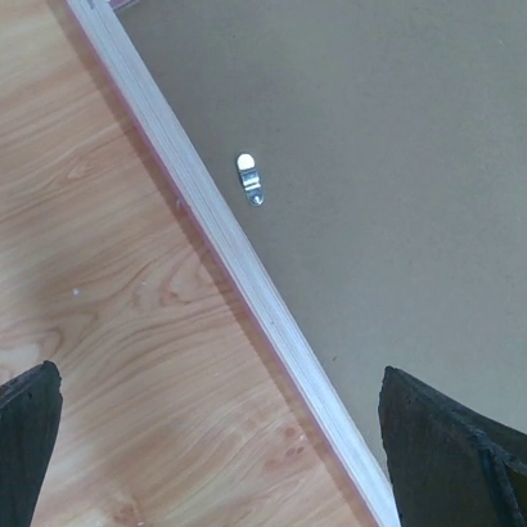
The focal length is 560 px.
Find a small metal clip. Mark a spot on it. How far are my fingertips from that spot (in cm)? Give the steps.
Where the fingertips would meet: pixel (218, 379), depth ≈ 14.9 cm
Small metal clip: pixel (246, 161), depth ≈ 26.1 cm
Ahead = object depth − fingertip depth = 26.1 − 14.9 = 11.2 cm
Right of the fingertips ≈ 1.2 cm
Down from the fingertips ≈ -8.9 cm
Total distance = √(ahead² + right² + down²) = √(11.2² + 1.2² + (-8.9)²) = 14.4 cm
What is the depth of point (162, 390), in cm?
27.2
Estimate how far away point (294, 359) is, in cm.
26.8
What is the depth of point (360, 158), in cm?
27.4
